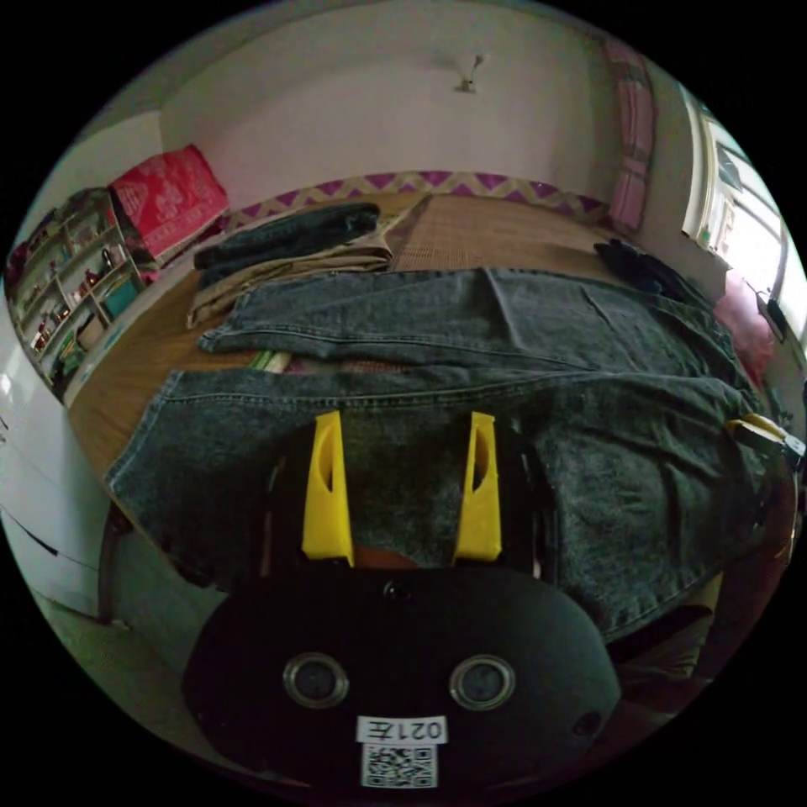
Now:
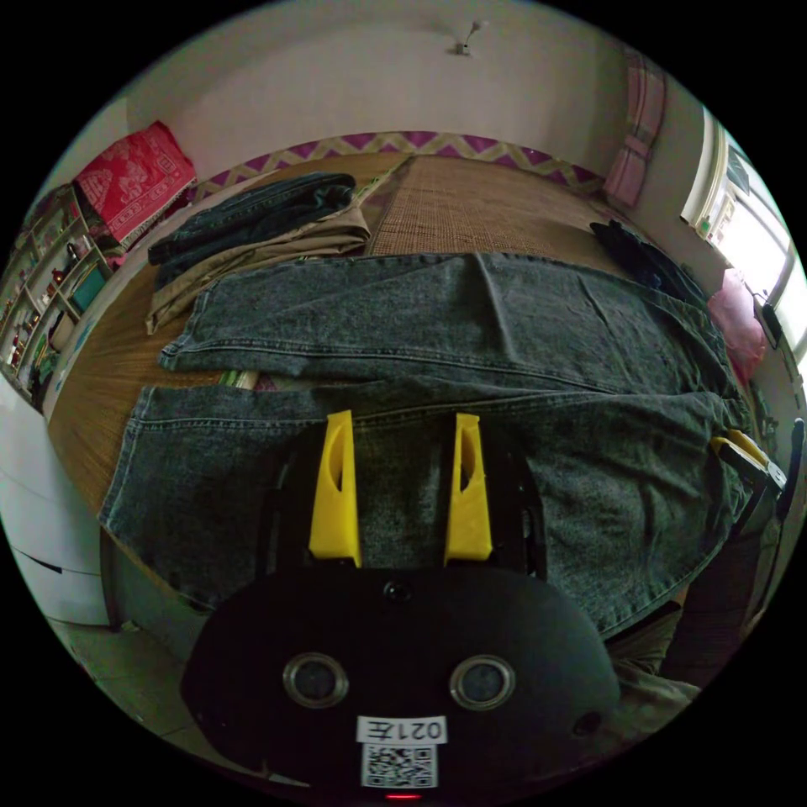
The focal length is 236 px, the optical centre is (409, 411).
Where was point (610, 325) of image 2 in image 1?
[612, 324]
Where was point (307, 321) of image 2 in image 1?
[337, 313]
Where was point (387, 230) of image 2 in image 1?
[407, 253]
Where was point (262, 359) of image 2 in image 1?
[295, 342]
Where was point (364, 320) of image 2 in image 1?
[386, 315]
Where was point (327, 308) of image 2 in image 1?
[355, 304]
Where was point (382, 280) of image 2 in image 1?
[402, 286]
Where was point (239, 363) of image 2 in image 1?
[274, 344]
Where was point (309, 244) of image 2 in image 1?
[339, 261]
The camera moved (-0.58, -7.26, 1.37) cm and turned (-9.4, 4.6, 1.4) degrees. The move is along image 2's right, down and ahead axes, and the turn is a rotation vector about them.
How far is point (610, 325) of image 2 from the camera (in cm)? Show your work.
Same point in image 1: (612, 324)
Lens distortion: too large to triangulate
Depth ~ 30.0 cm
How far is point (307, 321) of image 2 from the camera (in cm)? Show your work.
Same point in image 1: (337, 313)
Lens distortion: too large to triangulate
Depth ~ 26.3 cm
